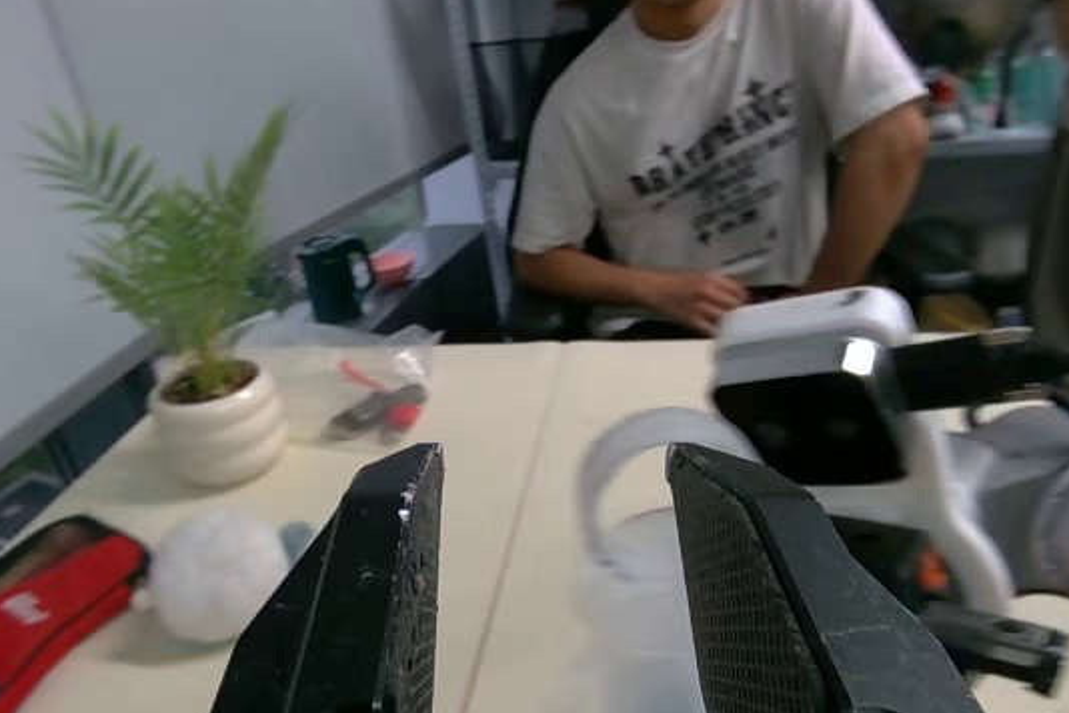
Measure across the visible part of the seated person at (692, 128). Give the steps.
Real size ≈ 49.0 cm
Endpoints: (545, 97), (917, 176)
Size in pixels = √((917 - 545)² + (176 - 97)²) = 380 px
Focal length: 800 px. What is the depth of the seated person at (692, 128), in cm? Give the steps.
Distance = focal length · real size / size in pixels = 800 · 49.0 / 380 = 103.2 cm
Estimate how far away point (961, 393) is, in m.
0.182
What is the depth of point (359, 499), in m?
0.079
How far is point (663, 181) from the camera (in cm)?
106.7
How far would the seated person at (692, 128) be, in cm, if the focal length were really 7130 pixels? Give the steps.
Distance = focal length · real size / size in pixels = 7130 · 49.0 / 380 = 919.4 cm
